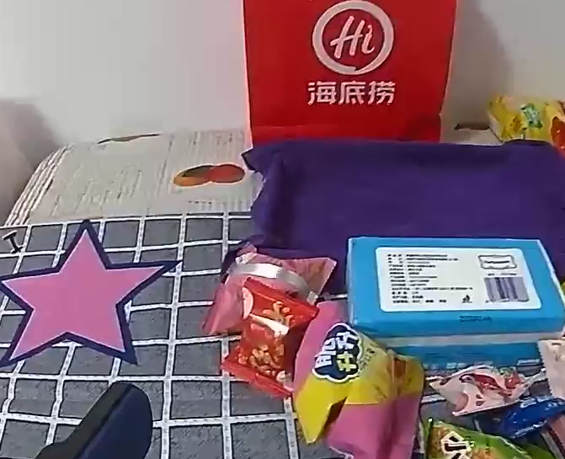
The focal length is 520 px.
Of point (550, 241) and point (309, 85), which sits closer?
point (550, 241)

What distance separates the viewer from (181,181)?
0.588 metres

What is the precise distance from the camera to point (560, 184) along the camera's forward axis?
0.511 metres

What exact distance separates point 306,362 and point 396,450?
3.06 inches

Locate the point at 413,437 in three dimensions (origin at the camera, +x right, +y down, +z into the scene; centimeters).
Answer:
(8.0, 13.3, 30.2)

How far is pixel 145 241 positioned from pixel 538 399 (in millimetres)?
372

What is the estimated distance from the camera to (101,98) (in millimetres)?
660

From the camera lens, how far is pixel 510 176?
1.807 ft

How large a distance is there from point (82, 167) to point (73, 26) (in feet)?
0.603

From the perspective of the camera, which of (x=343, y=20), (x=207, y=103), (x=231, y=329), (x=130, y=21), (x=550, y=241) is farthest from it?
(x=207, y=103)

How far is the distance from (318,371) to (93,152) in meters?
0.485

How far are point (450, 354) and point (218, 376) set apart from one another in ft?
0.549

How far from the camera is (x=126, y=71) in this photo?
0.642m

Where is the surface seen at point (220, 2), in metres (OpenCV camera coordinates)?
(-0.085, -0.281, 0.599)

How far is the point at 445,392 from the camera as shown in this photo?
320mm

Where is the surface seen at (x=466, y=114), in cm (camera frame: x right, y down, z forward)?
(26.4, -16.8, 70.5)

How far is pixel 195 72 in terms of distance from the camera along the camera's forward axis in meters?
0.651

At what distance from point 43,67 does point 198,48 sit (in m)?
0.218

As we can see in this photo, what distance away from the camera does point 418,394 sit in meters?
0.332

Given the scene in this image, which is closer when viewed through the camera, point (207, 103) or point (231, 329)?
point (231, 329)

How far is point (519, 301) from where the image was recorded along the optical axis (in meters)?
0.329

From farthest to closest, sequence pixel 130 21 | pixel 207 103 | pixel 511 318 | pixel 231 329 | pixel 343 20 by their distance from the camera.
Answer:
pixel 207 103, pixel 130 21, pixel 343 20, pixel 231 329, pixel 511 318
